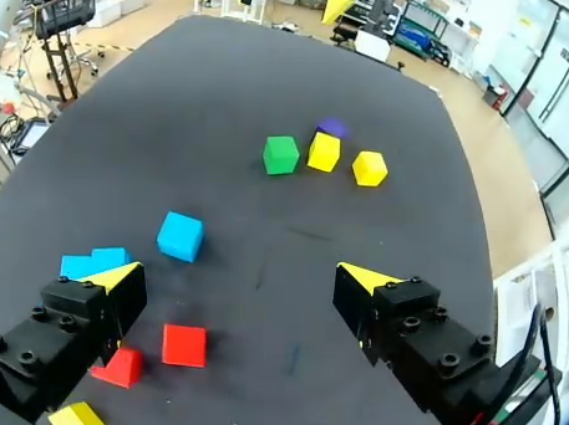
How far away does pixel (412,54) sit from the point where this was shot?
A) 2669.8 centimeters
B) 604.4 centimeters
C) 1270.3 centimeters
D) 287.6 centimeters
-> D) 287.6 centimeters
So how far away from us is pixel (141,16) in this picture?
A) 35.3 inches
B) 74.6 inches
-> B) 74.6 inches
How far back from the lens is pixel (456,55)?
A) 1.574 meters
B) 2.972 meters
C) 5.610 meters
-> B) 2.972 meters
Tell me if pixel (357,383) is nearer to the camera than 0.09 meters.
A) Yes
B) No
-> B) No
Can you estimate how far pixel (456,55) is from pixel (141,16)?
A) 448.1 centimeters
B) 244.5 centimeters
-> A) 448.1 centimeters
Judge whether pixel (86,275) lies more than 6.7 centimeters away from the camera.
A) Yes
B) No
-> A) Yes
